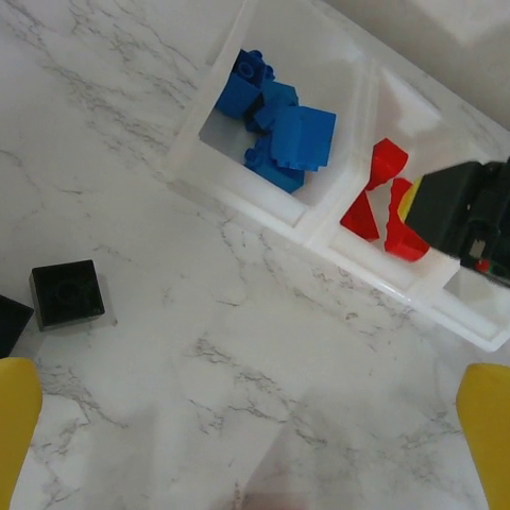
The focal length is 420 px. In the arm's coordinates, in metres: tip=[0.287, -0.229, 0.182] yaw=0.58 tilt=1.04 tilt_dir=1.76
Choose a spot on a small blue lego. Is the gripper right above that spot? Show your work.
Small blue lego: at (289, 180)
Going straight down, the gripper lands at: (77, 407)
Error right in the picture ≈ 0.121 m
Error up in the picture ≈ 0.170 m
Picture right, in the arm's axes = (cos(yaw), sin(yaw)) = (cos(0.58), sin(0.58)) = (0.836, 0.548)
Picture up, in the arm's axes = (-sin(yaw), cos(yaw)) = (-0.548, 0.836)
Move = error right · picture right + error up · picture up = 0.121 · (0.836, 0.548) + 0.170 · (-0.548, 0.836) = (0.008, 0.208) m
Target = tip + move = (0.287, -0.229) + (0.008, 0.208) = (0.295, -0.021) m
Distance to move = √(0.008² + 0.208²) = 0.208 m
Lined up (within 0.02 m)? 0.208 ≥ 0.02, so no
